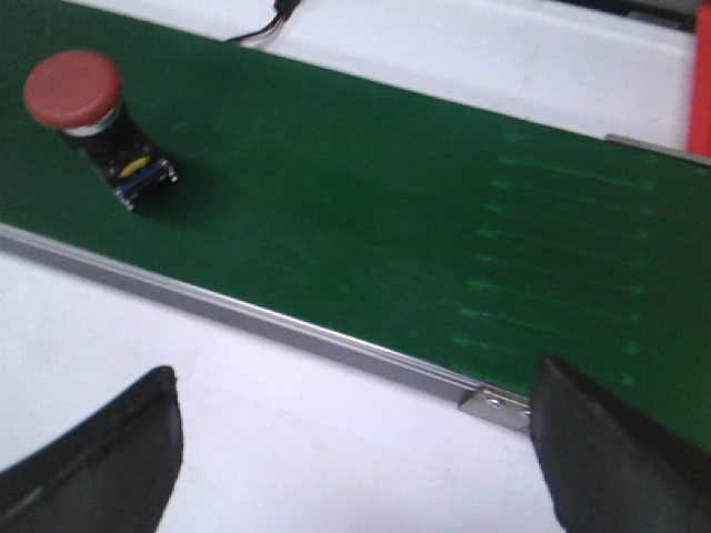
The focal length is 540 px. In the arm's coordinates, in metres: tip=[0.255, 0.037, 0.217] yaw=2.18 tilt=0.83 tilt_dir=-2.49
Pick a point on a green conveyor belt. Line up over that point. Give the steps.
Green conveyor belt: pixel (474, 241)
Spot straight below the gripper: (384, 480)
Error right in the image ≈ 0.054 m
Error up in the image ≈ 0.105 m
Image right, in the arm's axes = (cos(yaw), sin(yaw)) = (cos(2.18), sin(2.18)) = (-0.572, 0.820)
Image up, in the arm's axes = (-sin(yaw), cos(yaw)) = (-0.820, -0.572)
Move = error right × image right + error up × image up = 0.054 × (-0.572, 0.820) + 0.105 × (-0.820, -0.572) = (-0.117, -0.016) m
Goal = tip + move = (0.255, 0.037) + (-0.117, -0.016) = (0.138, 0.021) m
Length of the move = √((-0.117)² + (-0.016)²) = 0.118 m
Already lined up (within 0.02 m)? 0.118 ≥ 0.02, so no
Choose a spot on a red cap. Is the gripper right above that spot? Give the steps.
Red cap: pixel (72, 89)
Spot straight below the gripper: (384, 480)
Error right in the image ≈ -0.112 m
Error up in the image ≈ 0.135 m
Image right, in the arm's axes = (cos(yaw), sin(yaw)) = (cos(2.18), sin(2.18)) = (-0.572, 0.820)
Image up, in the arm's axes = (-sin(yaw), cos(yaw)) = (-0.820, -0.572)
Move = error right × image right + error up × image up = -0.112 × (-0.572, 0.820) + 0.135 × (-0.820, -0.572) = (-0.047, -0.169) m
Goal = tip + move = (0.255, 0.037) + (-0.047, -0.169) = (0.208, -0.132) m
Length of the move = √((-0.047)² + (-0.169)²) = 0.175 m
Lined up (within 0.02 m)? 0.175 ≥ 0.02, so no
